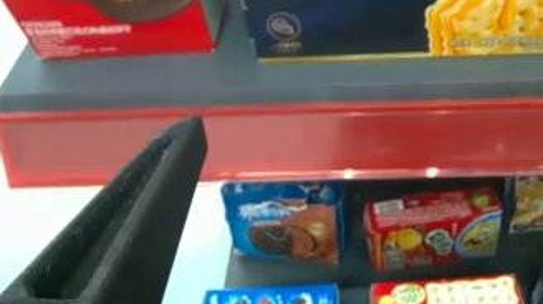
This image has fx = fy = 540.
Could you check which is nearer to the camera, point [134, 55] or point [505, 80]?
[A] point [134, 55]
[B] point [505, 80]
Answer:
B
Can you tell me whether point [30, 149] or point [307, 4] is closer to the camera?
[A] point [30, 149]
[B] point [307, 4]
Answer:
B
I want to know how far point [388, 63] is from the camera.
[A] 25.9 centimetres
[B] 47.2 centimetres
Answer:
A
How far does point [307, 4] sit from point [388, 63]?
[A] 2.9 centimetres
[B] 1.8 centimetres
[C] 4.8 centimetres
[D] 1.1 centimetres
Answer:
C
